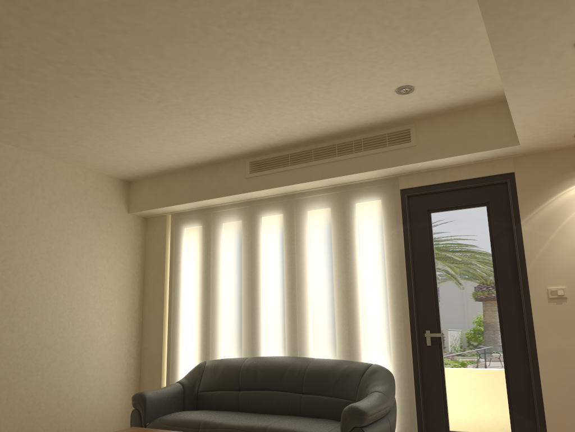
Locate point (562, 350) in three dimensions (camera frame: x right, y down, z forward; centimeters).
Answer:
(216, 105, 390)

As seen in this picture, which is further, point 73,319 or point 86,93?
point 73,319

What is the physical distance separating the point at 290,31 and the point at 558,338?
10.2 ft

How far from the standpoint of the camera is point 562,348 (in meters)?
3.90

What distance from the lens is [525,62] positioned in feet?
9.00

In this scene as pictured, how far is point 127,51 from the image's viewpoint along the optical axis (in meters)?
3.28

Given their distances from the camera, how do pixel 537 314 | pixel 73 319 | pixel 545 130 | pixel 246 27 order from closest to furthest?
pixel 246 27 < pixel 545 130 < pixel 537 314 < pixel 73 319

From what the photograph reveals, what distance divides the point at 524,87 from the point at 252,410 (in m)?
3.50

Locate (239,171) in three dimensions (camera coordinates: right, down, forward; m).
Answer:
(-0.52, -0.48, 5.39)

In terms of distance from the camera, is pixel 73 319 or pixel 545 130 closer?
pixel 545 130

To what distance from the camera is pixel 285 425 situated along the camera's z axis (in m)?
3.88

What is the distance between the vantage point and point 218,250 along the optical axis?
224 inches

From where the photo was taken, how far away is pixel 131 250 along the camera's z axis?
6091mm

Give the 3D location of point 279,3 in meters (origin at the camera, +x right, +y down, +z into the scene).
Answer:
(-0.04, -1.21, 2.83)

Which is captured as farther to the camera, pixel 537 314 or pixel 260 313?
pixel 260 313

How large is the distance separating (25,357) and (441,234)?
4091mm

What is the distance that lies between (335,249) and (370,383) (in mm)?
1354

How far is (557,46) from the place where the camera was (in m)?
2.60

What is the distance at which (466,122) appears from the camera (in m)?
4.28

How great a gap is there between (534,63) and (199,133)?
2933 mm

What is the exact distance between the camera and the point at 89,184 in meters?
5.66

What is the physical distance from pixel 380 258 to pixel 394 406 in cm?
132

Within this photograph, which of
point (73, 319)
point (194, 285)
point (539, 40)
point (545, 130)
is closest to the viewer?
point (539, 40)
